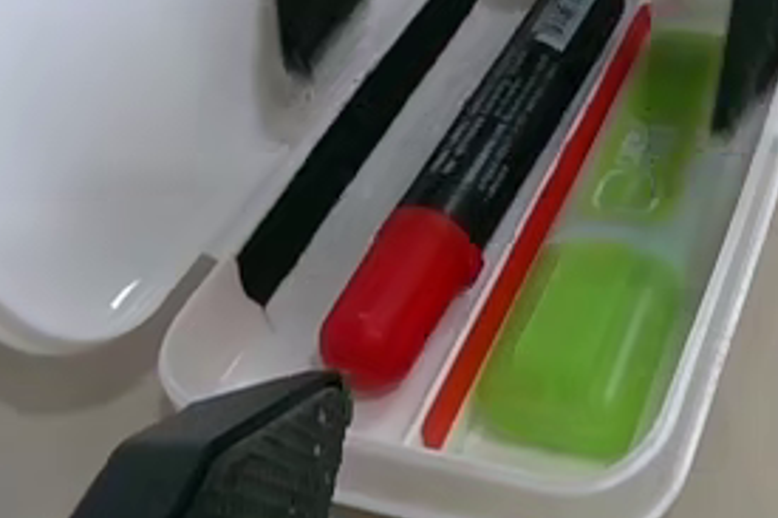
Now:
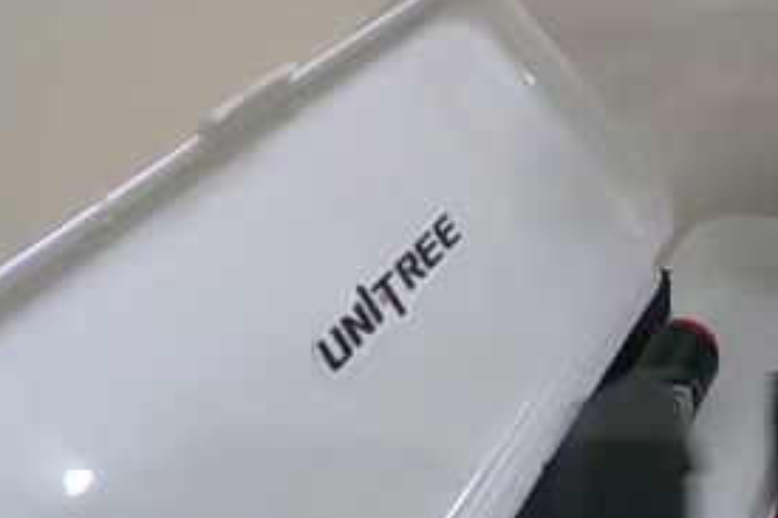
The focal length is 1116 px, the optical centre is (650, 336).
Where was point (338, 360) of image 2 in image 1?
out of view
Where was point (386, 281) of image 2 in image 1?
out of view
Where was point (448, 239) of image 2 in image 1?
out of view
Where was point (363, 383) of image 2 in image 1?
out of view
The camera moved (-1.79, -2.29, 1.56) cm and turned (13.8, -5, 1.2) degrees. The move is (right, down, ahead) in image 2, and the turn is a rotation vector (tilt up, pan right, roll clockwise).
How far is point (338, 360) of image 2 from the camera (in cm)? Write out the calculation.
In image 1: out of view, so can't triangulate
Depth ~ 21.5 cm
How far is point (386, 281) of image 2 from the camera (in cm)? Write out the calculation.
In image 1: out of view, so can't triangulate
Depth ~ 23.0 cm
